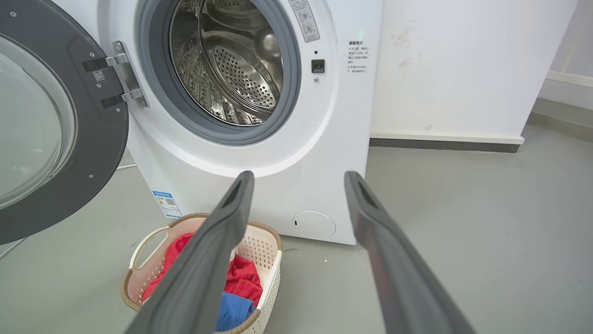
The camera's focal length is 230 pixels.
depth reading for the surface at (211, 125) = 0.55 meters
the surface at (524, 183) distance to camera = 0.79 meters
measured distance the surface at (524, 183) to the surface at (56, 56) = 1.34 meters
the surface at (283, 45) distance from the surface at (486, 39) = 0.81 meters
